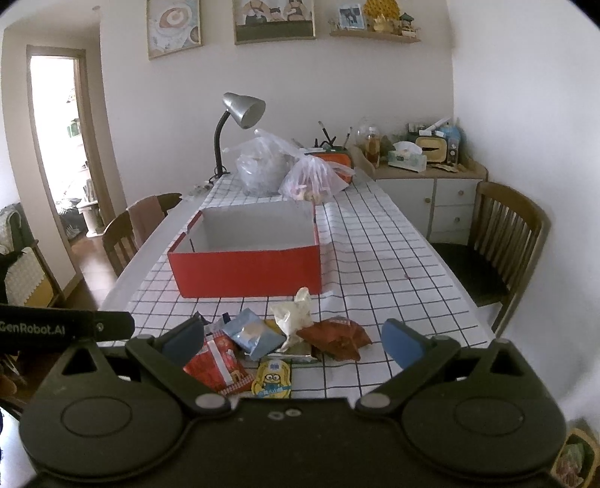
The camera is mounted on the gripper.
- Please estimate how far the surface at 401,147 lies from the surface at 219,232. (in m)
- Somewhere around 0.893 m.
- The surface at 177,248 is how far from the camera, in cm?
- Roughly 50.6 cm.
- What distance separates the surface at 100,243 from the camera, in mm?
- Close to 2592 mm.
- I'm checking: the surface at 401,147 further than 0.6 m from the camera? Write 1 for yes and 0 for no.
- 1
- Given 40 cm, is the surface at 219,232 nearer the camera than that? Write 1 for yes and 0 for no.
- 0
